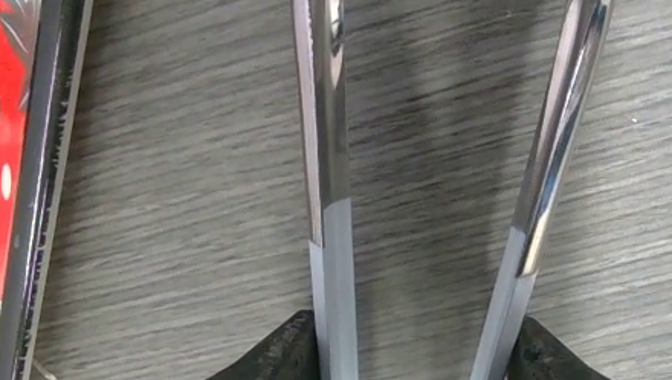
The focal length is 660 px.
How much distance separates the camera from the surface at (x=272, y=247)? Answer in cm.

15.0 cm.

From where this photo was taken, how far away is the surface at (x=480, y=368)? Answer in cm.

13.1 cm.

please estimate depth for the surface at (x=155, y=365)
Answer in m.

0.167 m.

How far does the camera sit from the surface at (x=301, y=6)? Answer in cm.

11.6 cm.

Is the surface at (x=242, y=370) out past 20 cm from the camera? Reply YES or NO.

NO.

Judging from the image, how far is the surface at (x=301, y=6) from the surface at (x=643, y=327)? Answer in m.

0.100 m.

